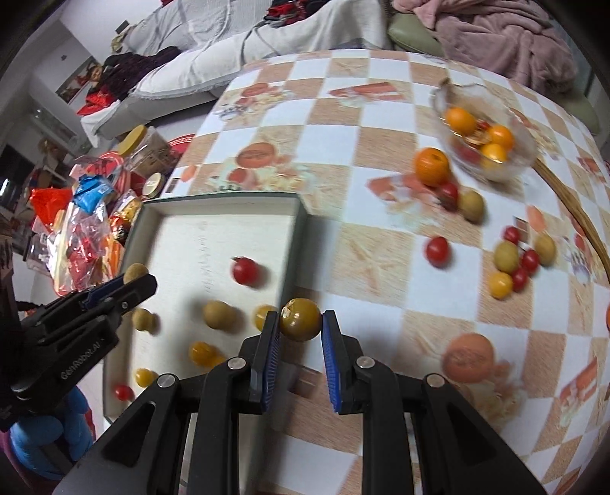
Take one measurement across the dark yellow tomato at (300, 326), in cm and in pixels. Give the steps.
Real size ≈ 2.3 cm
Opposite edges: (300, 297), (300, 342)
Apparent size = 342 − 297 = 45 px
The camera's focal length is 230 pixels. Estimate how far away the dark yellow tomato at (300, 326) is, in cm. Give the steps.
Distance from the camera = focal length × real size ÷ apparent size = 230 × 2.3 ÷ 45 = 11.8 cm
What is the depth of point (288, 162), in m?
0.239
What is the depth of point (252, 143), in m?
0.266
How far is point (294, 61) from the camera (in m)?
0.308
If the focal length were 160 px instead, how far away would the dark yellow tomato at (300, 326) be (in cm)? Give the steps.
Distance from the camera = focal length × real size ÷ apparent size = 160 × 2.3 ÷ 45 = 8.2 cm
